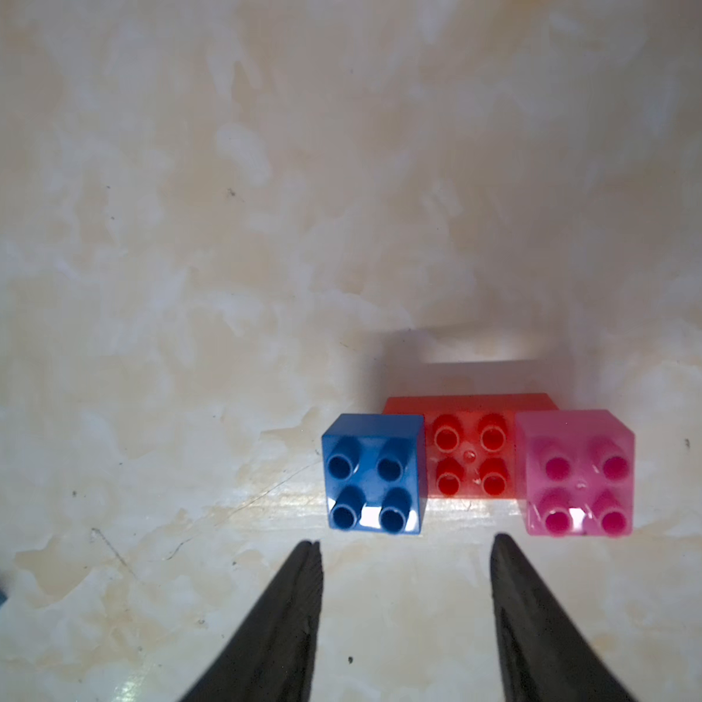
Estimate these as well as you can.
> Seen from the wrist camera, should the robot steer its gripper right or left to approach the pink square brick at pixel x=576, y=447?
right
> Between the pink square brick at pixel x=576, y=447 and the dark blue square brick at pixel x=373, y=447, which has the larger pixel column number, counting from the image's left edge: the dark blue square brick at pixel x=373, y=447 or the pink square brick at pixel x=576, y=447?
the pink square brick
